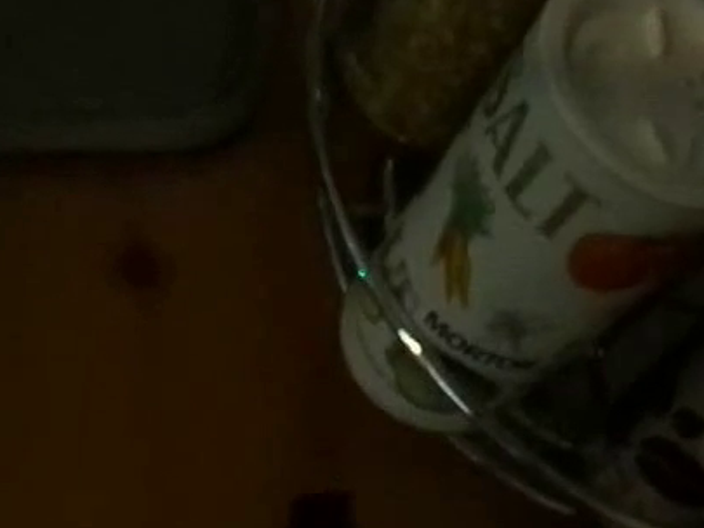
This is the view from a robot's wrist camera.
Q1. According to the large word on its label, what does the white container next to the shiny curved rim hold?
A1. Salt

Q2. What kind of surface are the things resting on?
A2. They are on a brown, wood-like surface with dark spots.

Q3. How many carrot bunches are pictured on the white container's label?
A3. One bunch

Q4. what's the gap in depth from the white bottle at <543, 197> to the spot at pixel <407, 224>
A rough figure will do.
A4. About 3 centimetres

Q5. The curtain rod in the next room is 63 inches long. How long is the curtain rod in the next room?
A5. 63 inches

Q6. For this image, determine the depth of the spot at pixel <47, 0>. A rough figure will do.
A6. About 28 centimetres

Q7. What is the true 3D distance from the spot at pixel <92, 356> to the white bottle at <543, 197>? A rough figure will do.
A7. About 10 centimetres

